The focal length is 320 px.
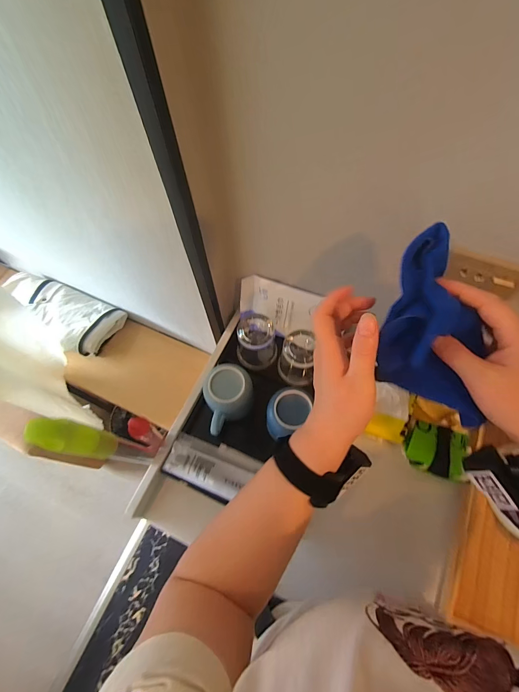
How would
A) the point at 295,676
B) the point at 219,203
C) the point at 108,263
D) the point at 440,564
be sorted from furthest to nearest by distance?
the point at 108,263
the point at 440,564
the point at 219,203
the point at 295,676

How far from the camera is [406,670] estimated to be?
184 millimetres

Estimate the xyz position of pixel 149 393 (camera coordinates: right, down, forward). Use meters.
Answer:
(-0.268, 0.115, 0.786)

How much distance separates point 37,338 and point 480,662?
850 millimetres

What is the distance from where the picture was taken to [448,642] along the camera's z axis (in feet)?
0.662

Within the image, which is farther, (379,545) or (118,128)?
(379,545)

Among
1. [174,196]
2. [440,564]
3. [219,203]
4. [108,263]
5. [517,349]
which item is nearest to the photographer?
[517,349]

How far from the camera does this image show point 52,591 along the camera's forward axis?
1472 millimetres

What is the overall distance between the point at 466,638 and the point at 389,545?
14.15 inches

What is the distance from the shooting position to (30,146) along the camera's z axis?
1.326 ft

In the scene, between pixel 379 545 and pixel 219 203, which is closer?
pixel 219 203

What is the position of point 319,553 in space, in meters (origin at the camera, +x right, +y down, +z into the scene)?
(0.096, 0.332, 0.520)

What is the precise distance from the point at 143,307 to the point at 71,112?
0.460 meters

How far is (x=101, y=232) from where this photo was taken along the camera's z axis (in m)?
0.519

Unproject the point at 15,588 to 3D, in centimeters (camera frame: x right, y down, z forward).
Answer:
(-107.7, 107.1, 143.0)

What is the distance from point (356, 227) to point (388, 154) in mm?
104

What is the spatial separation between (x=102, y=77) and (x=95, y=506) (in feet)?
5.749

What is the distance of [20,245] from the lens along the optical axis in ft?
2.478

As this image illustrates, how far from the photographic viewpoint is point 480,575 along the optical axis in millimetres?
493

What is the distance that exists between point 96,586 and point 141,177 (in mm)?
1861

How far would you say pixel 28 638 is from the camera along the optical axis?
4.586 ft

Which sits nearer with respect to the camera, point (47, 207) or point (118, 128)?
point (118, 128)

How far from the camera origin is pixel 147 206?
0.395 metres
